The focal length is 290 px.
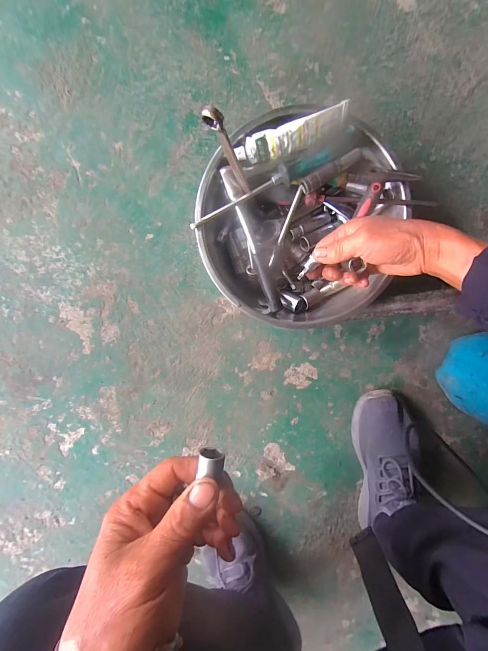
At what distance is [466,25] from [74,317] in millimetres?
713

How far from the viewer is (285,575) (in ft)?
1.71

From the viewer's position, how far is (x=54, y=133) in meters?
0.42

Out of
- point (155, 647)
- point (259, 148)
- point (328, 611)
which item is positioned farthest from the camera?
point (328, 611)

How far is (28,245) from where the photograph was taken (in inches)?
17.37

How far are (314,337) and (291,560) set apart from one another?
0.41 metres

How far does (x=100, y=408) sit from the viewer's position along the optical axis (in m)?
0.48

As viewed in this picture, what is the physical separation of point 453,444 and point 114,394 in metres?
0.59

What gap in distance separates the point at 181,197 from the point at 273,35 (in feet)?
0.84

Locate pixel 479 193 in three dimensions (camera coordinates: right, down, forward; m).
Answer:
(0.360, -0.202, 0.444)

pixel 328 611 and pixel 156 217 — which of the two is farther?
pixel 328 611

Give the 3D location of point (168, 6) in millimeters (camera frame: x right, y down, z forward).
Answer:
(-105, -441, 403)

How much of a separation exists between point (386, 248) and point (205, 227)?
0.726 ft

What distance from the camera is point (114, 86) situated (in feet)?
1.38

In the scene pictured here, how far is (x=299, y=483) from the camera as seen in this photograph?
19.97 inches

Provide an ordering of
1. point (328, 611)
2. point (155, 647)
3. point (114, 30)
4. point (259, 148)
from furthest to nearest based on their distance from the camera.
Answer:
point (328, 611) > point (114, 30) > point (259, 148) > point (155, 647)

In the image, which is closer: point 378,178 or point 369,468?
point 378,178

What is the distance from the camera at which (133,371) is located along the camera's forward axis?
47.5cm

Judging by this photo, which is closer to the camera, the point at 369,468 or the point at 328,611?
the point at 369,468

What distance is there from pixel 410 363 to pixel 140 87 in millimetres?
590

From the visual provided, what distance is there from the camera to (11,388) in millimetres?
474

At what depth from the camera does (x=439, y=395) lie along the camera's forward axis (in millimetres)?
498

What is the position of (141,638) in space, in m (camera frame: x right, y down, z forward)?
(-0.050, 0.153, 0.143)
